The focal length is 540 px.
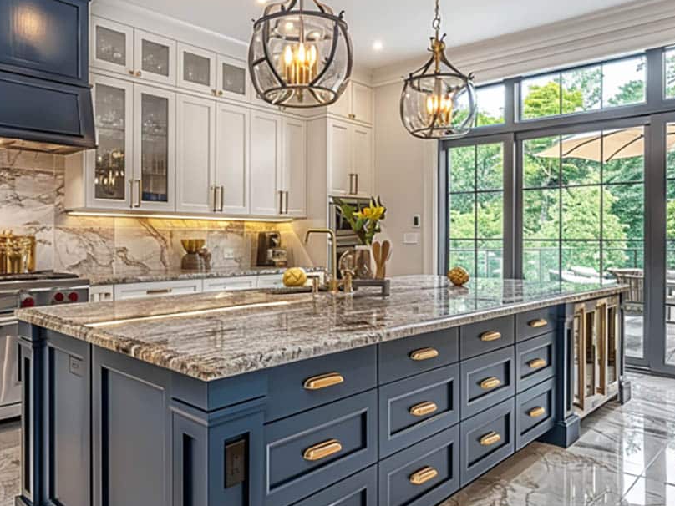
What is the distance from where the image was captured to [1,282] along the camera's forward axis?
314 centimetres

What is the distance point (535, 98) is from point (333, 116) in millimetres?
1882

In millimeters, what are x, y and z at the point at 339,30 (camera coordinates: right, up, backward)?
(6, 895, -2182)

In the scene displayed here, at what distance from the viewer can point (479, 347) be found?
2354 millimetres

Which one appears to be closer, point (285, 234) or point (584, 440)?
point (584, 440)

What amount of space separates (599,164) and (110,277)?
4051 mm

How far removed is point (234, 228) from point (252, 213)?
0.39 meters

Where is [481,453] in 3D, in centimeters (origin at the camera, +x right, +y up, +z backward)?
(62, -86, -239)

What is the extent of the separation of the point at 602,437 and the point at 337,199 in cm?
313

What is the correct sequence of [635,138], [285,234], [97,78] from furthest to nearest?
[285,234]
[635,138]
[97,78]

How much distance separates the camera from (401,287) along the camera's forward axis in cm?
315

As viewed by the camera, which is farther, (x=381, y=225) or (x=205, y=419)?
(x=381, y=225)

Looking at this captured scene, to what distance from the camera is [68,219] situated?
4.09 meters

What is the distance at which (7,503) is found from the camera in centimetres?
228

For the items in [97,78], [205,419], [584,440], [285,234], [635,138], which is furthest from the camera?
[285,234]

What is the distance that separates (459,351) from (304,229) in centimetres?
354

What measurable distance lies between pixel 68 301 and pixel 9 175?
43.4 inches

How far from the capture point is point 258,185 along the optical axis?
200 inches

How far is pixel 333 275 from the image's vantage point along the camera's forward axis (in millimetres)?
2688

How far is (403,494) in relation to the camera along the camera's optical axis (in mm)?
1955

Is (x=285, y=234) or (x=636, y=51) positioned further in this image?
(x=285, y=234)

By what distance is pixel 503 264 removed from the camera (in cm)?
526

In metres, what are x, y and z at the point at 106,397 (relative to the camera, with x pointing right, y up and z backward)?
(-0.71, -0.44, -1.64)
